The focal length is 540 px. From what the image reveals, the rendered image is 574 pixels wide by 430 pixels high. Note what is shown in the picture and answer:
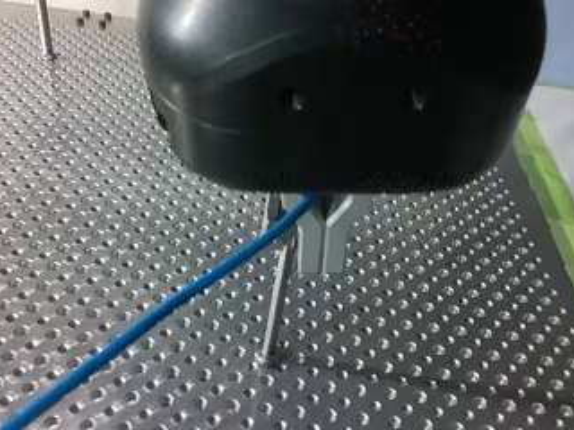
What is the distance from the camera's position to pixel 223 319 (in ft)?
1.24

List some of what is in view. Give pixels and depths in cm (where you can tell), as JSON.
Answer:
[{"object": "blue cable", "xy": [162, 307]}, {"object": "thin metal post", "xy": [277, 296], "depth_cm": 32.1}]

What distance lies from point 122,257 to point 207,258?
0.06m

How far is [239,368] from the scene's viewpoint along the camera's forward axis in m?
0.35

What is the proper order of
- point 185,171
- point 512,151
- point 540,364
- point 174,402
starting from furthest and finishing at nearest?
point 512,151 → point 185,171 → point 540,364 → point 174,402

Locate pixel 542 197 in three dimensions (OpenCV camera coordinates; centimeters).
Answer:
(25.9, -1.7, 55.8)

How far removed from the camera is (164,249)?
42.5 cm

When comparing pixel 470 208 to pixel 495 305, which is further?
pixel 470 208

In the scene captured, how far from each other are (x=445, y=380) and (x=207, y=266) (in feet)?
0.62

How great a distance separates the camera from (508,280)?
1.481 ft

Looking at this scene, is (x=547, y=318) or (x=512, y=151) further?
(x=512, y=151)

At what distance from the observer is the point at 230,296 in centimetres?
40.1

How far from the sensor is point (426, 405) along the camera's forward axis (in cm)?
34.6

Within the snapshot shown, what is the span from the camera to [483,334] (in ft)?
1.33

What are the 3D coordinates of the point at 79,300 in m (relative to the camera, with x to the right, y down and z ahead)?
(-0.144, 0.059, 0.377)

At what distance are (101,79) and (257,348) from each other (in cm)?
40.9

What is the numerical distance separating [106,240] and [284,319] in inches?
6.06

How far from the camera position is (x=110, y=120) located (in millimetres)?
562
